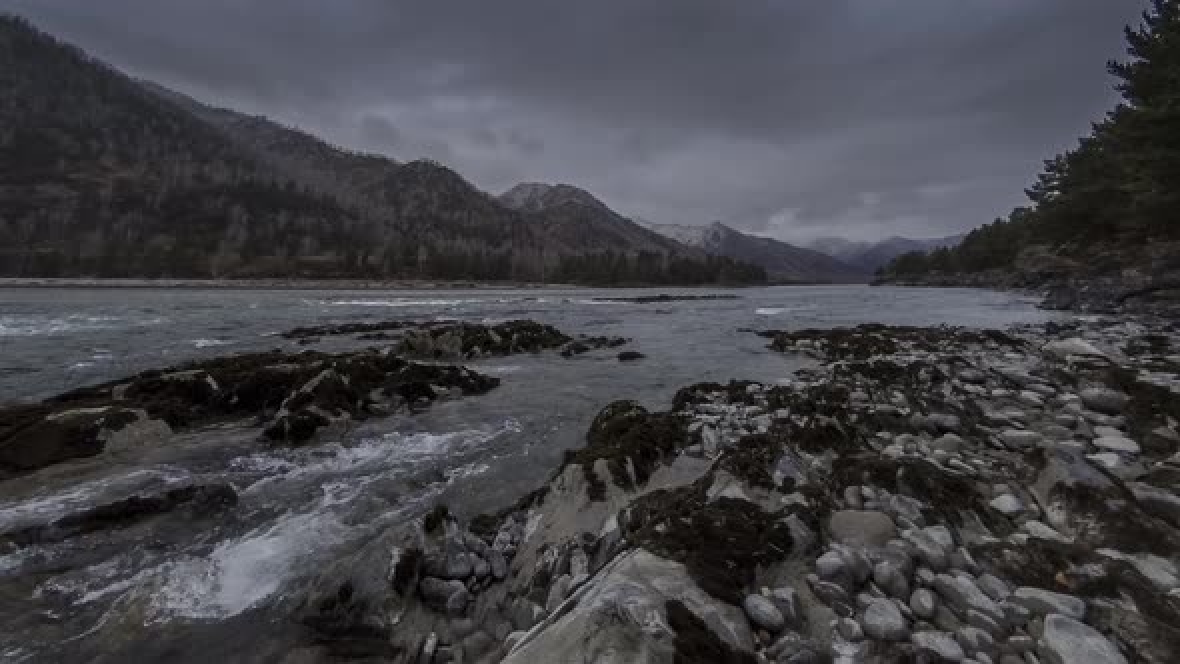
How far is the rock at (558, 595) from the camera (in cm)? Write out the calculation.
Opposite edges: (566, 574), (548, 612)
Actual size ≈ 38.7 cm
Size in pixels = √((566 − 548)² + (612 − 574)²) = 42 px
Focal length ≈ 480 px
Distance = focal length × actual size / size in pixels = 480 × 38.7 / 42 = 442.3 cm
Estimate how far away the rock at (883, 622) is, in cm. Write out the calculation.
Opposite edges: (858, 621), (908, 621)
Actual size ≈ 31.5 cm
Size in pixels = 908 − 858 = 50 px
Distance = focal length × actual size / size in pixels = 480 × 31.5 / 50 = 302.4 cm
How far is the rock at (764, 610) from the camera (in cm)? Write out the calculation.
Opposite edges: (747, 596), (781, 630)
Actual size ≈ 32.1 cm
Size in pixels = √((781 − 747)² + (630 − 596)²) = 48 px
Distance = focal length × actual size / size in pixels = 480 × 32.1 / 48 = 321.0 cm
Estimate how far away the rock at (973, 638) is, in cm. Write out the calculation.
Opposite edges: (958, 638), (994, 639)
Actual size ≈ 22.0 cm
Size in pixels = √((994 − 958)² + (639 − 638)²) = 36 px
Distance = focal length × actual size / size in pixels = 480 × 22.0 / 36 = 293.3 cm
